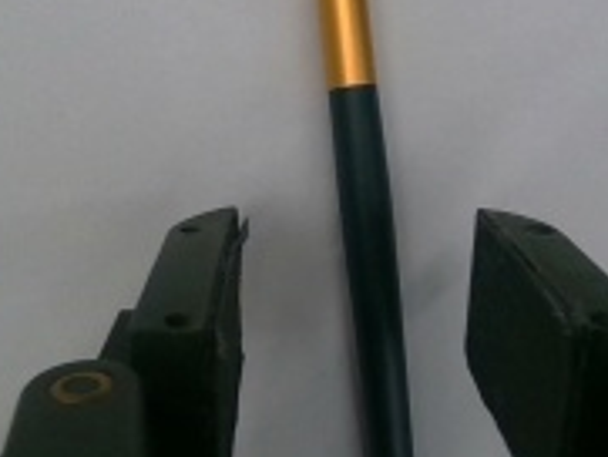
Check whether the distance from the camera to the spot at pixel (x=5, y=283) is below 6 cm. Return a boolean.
false

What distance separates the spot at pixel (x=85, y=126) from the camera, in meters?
0.113 m

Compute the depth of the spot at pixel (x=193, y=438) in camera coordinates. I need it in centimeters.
6.8 cm

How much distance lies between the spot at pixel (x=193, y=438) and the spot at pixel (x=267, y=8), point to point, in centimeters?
7.2 cm

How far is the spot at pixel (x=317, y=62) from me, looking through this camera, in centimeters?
11.7 cm

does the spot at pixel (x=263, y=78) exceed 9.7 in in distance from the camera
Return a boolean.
false

